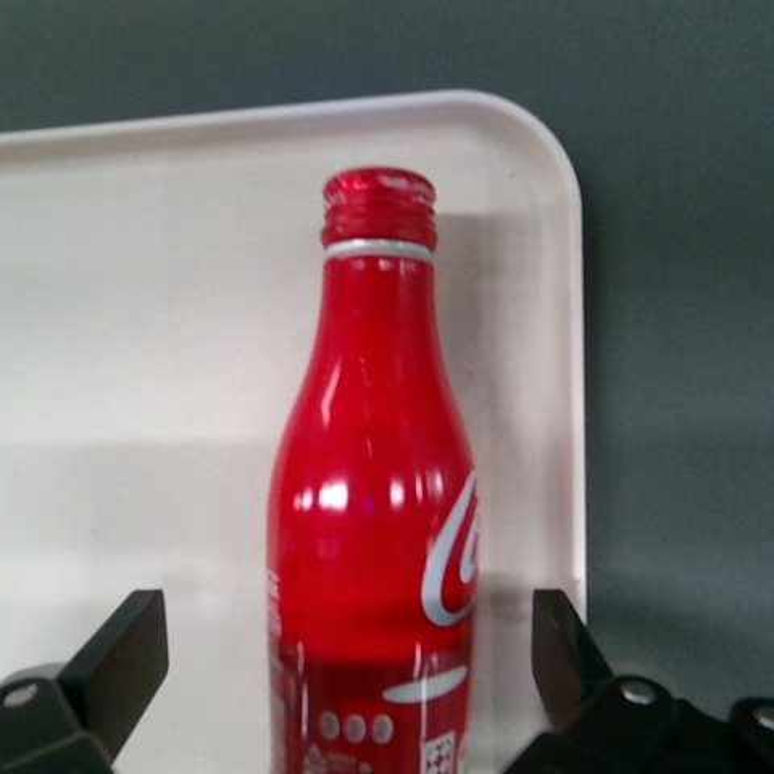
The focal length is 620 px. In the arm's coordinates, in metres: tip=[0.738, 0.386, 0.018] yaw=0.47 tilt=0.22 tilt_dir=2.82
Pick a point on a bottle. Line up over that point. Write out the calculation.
Bottle: at (371, 531)
Where the gripper would land: (342, 601)
Gap right in the picture ≈ 0.010 m
Gap up in the picture ≈ 0.020 m
Picture right, in the arm's axes = (cos(yaw), sin(yaw)) = (cos(0.47), sin(0.47)) = (0.892, 0.453)
Picture up, in the arm's axes = (-sin(yaw), cos(yaw)) = (-0.453, 0.892)
Move = gap right × picture right + gap up × picture up = 0.010 × (0.892, 0.453) + 0.020 × (-0.453, 0.892) = (0.000, 0.022) m
Target = tip + move = (0.738, 0.386) + (0.000, 0.022) = (0.738, 0.408) m
Length of the move = √(0.000² + 0.022²) = 0.022 m
Lined up already (within 0.02 m)? 0.022 ≥ 0.02, so no
